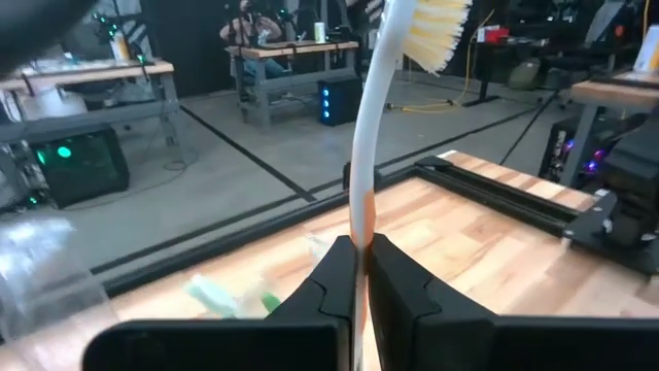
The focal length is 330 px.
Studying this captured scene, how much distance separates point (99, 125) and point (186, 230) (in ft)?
3.83

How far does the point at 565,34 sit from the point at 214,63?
4.28m

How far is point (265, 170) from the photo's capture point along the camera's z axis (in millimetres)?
2820

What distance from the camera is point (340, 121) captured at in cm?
376.5

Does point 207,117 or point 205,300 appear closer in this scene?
point 205,300

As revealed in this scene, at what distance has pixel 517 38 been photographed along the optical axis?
370.6cm

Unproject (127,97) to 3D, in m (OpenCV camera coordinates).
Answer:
(-1.781, -0.797, 2.884)

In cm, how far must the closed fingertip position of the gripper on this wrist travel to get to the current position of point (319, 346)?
7.5

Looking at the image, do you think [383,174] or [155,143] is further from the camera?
[155,143]

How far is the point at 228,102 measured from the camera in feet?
15.76

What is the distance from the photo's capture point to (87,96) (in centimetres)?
277.7

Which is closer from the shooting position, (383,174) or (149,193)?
(383,174)

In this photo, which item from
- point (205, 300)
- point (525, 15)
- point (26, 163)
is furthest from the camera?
point (525, 15)

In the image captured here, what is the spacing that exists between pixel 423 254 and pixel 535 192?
0.31m

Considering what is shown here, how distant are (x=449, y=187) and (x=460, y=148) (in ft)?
8.40

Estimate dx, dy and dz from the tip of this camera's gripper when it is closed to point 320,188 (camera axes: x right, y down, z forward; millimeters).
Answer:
(-91, -25, 2395)

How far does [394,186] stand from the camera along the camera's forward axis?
695 millimetres

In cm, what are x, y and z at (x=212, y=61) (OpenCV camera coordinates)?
(-165.6, -177.5, 462.6)

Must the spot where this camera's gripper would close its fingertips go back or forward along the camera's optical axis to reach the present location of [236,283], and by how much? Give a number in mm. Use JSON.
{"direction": "forward", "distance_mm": 345}

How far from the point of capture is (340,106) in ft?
12.09

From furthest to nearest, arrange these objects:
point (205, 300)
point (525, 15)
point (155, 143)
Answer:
1. point (525, 15)
2. point (155, 143)
3. point (205, 300)

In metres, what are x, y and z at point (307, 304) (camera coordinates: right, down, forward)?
(-0.005, 0.022, 0.062)

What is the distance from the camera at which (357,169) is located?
98 mm

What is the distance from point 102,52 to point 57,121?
0.73 meters

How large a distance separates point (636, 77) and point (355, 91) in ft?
8.19

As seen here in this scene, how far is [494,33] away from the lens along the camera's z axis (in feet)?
12.31

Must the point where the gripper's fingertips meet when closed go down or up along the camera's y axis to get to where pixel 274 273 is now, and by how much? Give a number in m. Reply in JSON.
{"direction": "down", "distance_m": 0.101}
